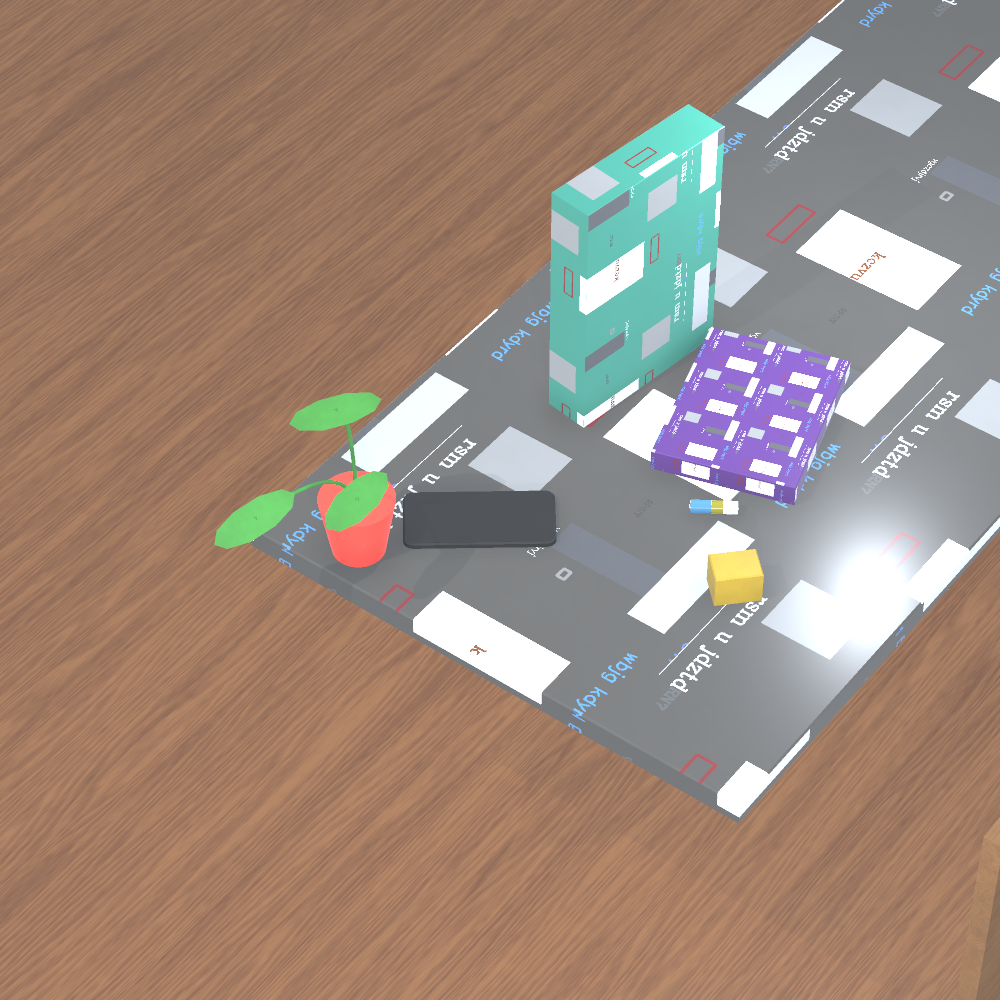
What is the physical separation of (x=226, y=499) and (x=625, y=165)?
1.287 m

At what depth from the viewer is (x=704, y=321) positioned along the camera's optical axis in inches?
138.04

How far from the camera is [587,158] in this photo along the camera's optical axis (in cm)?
492.2

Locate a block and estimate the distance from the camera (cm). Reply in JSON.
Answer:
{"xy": [735, 577], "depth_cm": 323.2}

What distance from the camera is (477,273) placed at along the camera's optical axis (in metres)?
4.738

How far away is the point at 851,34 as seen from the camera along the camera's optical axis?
12.853 feet

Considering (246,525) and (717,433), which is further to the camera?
(717,433)

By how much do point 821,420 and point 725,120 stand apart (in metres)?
0.542

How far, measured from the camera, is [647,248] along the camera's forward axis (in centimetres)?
333.9

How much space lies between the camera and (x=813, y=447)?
3.381m

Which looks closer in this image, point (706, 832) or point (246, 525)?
point (246, 525)

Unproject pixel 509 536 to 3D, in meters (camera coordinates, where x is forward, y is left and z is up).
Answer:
(3.315, -0.010, -0.038)

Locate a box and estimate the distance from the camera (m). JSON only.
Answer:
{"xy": [751, 415], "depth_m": 3.414}

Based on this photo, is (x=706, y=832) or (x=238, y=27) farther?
(x=238, y=27)

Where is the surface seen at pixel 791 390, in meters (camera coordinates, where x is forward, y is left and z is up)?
(3.441, -0.313, 0.118)

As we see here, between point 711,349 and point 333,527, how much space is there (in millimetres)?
576

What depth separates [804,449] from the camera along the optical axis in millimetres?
3378

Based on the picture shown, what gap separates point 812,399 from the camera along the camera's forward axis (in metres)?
3.431

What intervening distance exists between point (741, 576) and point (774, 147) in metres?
0.730
